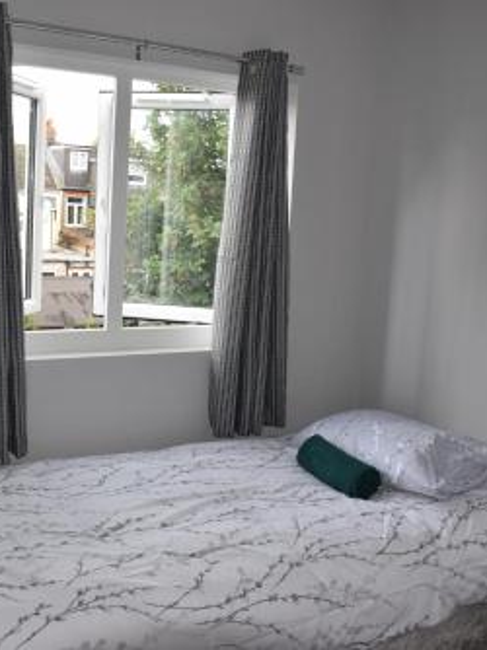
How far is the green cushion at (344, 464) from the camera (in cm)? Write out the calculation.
Edge pixels: (299, 446), (377, 491)
Physical size ~ 33.1 cm
Size in pixels = sqrt((377 - 299)**2 + (491 - 446)**2) = 90 px
Focal length ~ 730 px
Depth = focal length * physical size / size in pixels = 730 * 33.1 / 90 = 268.5 cm
